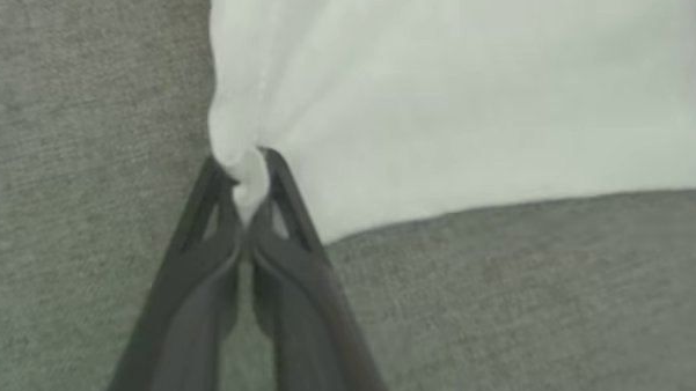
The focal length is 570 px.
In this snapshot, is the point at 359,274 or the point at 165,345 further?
the point at 359,274

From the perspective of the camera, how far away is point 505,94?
0.126m

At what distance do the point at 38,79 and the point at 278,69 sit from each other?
48 mm

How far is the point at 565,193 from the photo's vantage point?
130mm

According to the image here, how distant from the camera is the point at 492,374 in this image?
0.124 metres

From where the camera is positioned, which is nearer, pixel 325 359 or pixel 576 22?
pixel 325 359

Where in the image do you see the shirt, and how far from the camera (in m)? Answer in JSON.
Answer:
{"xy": [469, 67], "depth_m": 0.122}

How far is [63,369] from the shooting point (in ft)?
0.333

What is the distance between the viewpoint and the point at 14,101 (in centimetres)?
10.0

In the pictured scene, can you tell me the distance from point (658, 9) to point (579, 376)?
0.263ft

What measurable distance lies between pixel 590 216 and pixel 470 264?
0.028m

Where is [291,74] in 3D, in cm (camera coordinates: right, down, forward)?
(-1.1, -2.4, 11.0)

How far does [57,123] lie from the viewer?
4.02 inches

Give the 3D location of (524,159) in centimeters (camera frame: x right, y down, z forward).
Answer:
(3.6, -0.8, 12.9)

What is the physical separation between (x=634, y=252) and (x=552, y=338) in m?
0.025

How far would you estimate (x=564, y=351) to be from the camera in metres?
0.128

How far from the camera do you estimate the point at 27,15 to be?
10.2 centimetres
